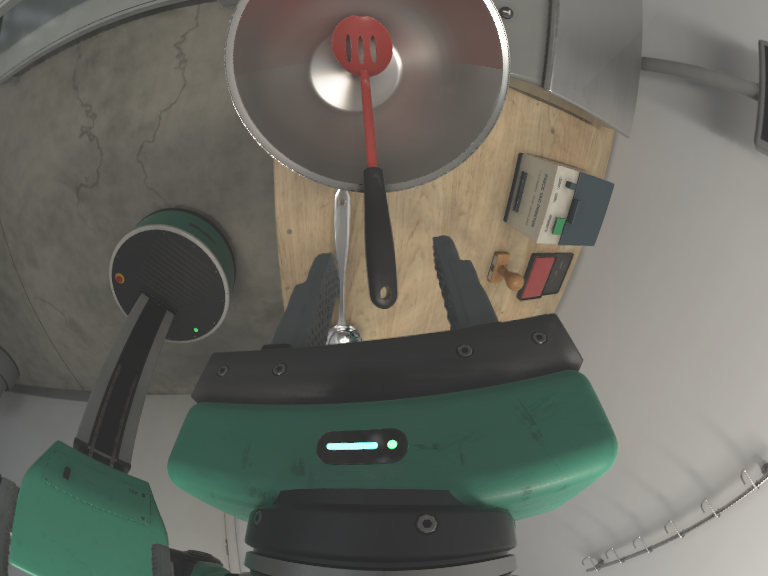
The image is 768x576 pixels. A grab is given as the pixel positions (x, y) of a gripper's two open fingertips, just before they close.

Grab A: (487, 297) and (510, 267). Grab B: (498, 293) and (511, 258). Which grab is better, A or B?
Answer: B

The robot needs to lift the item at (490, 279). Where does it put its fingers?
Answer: [[492, 288], [524, 264]]

